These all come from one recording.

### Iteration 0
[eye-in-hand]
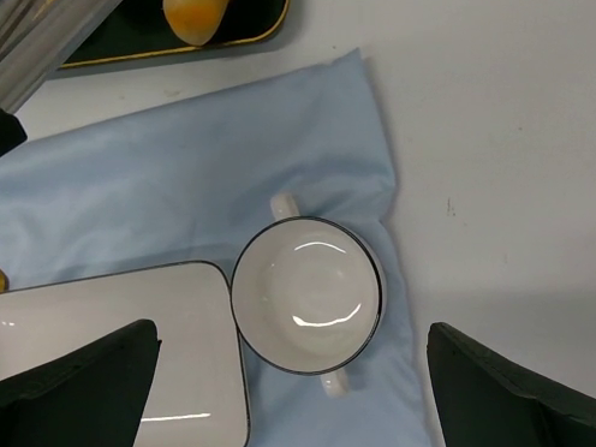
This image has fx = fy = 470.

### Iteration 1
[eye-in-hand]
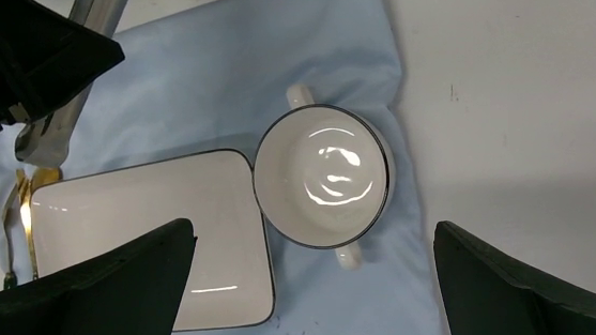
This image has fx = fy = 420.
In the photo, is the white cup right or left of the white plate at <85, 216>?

right

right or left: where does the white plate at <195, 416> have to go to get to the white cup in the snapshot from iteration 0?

right

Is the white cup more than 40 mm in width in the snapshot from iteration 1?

yep

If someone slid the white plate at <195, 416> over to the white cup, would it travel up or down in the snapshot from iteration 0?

up

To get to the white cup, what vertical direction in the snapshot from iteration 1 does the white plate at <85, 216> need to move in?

up

